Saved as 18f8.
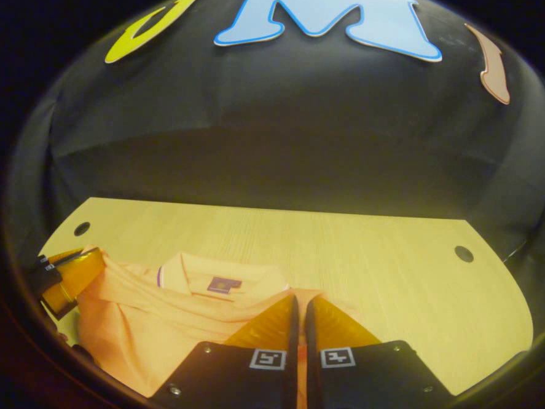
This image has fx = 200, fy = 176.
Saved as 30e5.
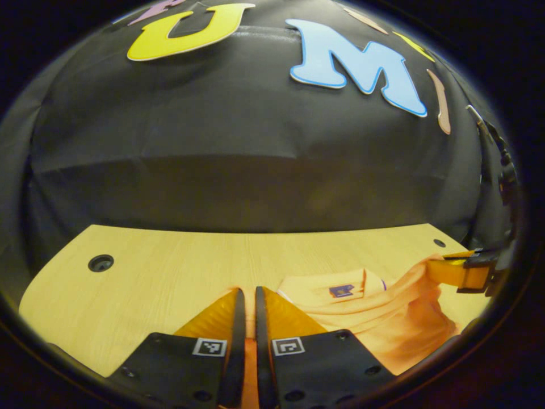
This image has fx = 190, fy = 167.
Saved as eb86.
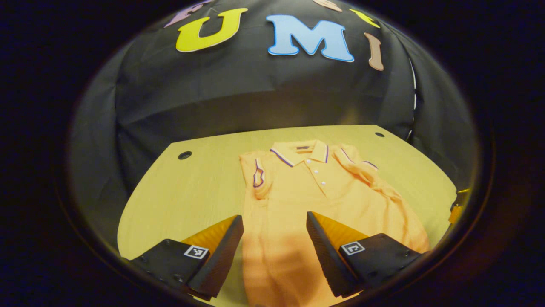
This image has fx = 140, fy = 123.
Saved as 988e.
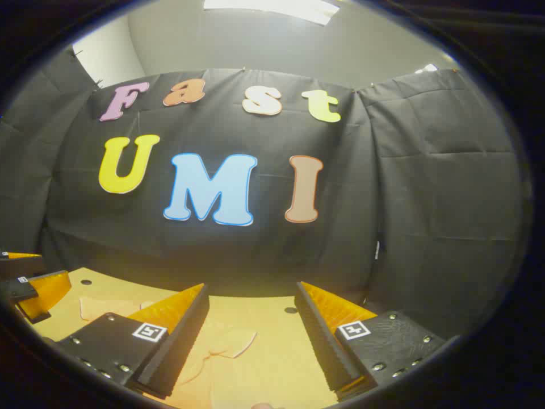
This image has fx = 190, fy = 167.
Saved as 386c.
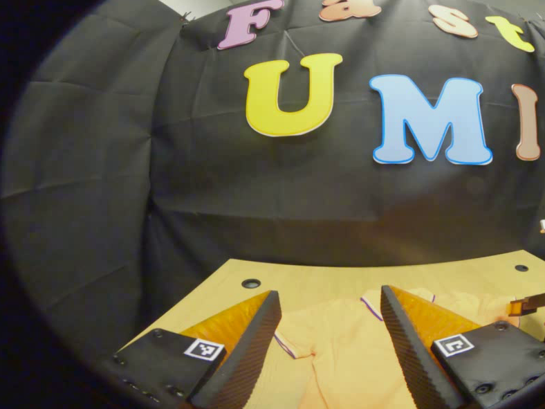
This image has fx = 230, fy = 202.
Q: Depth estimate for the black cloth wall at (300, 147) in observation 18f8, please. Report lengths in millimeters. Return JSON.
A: {"answer_mm": 291}
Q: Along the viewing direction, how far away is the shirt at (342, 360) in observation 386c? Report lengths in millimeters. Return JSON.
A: {"answer_mm": 290}
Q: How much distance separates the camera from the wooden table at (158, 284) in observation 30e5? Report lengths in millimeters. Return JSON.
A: {"answer_mm": 195}
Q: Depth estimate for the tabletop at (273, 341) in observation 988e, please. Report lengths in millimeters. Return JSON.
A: {"answer_mm": 367}
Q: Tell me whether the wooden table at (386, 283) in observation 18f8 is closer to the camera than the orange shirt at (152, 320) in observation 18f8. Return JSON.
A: {"answer": false}
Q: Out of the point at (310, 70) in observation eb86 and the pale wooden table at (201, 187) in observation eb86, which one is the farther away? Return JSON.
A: {"answer": "point at (310, 70) in observation eb86"}
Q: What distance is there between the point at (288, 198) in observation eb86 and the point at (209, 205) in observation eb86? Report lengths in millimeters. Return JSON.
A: {"answer_mm": 161}
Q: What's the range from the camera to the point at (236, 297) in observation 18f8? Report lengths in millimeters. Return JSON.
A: {"answer_mm": 197}
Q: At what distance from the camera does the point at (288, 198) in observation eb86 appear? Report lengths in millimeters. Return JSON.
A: {"answer_mm": 255}
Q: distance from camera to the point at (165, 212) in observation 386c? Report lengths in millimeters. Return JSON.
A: {"answer_mm": 954}
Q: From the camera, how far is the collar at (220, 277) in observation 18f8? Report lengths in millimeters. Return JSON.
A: {"answer_mm": 225}
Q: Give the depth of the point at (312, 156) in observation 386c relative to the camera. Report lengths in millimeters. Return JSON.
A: {"answer_mm": 665}
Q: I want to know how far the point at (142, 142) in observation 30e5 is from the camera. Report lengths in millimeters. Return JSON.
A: {"answer_mm": 285}
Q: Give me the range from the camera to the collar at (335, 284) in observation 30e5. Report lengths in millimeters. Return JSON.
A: {"answer_mm": 248}
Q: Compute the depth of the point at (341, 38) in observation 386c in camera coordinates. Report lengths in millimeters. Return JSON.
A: {"answer_mm": 553}
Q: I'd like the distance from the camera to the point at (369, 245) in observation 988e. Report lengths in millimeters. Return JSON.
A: {"answer_mm": 708}
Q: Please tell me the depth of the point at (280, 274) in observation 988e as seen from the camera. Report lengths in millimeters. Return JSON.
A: {"answer_mm": 709}
